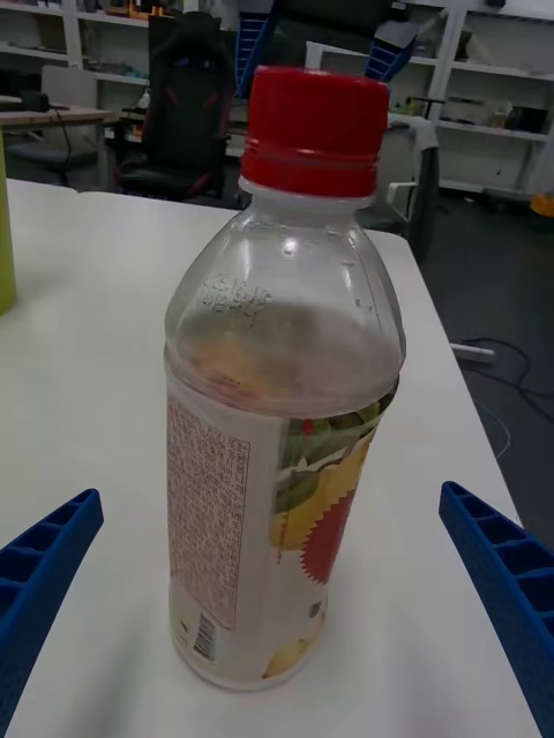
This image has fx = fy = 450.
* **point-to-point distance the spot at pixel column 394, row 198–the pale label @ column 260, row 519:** 2.5 metres
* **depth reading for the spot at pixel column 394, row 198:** 2.4 metres
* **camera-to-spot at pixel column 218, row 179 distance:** 2.5 metres
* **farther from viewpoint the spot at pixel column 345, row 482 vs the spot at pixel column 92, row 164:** The spot at pixel column 92, row 164
